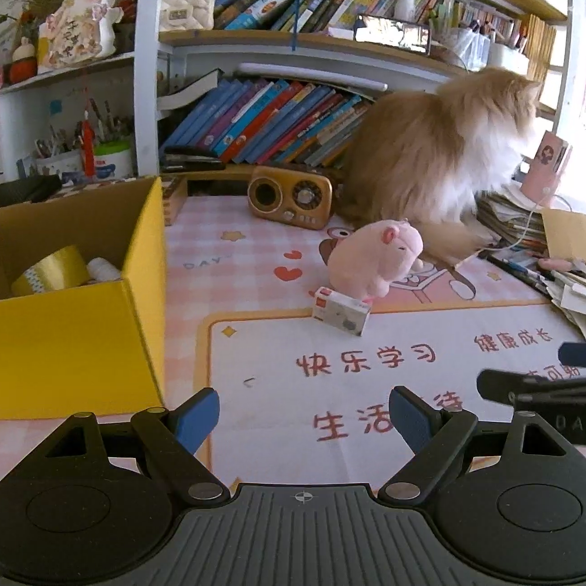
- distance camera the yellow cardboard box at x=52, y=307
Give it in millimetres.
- 150 mm
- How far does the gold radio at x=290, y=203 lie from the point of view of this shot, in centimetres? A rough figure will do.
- 49 cm
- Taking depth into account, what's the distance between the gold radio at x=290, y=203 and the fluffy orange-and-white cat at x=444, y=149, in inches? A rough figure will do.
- 10 in
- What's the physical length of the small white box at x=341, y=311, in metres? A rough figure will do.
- 0.05 m
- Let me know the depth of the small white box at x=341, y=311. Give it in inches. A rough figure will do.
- 12 in
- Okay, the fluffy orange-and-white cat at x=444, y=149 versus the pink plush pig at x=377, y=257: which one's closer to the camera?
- the pink plush pig
